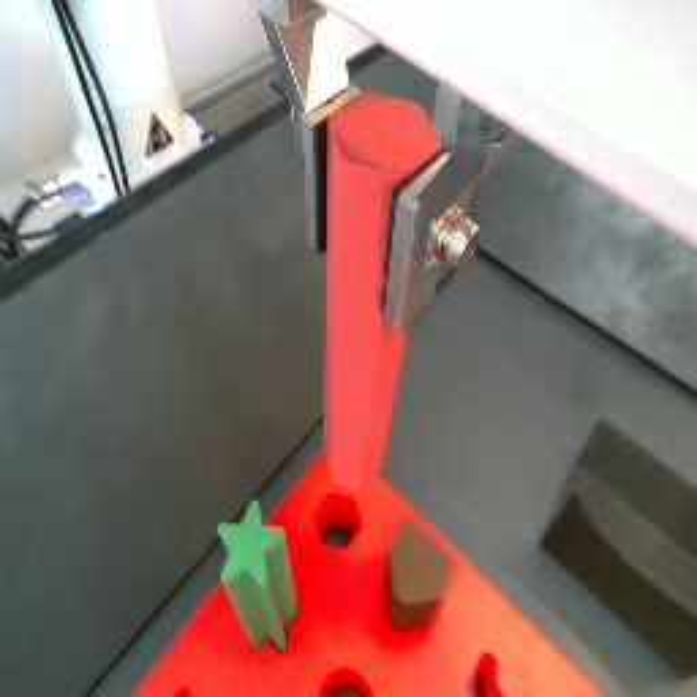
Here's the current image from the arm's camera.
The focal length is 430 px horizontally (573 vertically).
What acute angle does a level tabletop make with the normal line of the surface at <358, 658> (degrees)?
88°.
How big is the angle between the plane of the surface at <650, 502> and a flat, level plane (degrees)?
51°.
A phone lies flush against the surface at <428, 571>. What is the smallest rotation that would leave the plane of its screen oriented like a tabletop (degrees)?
1°.
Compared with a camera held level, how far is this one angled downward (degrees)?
48°.
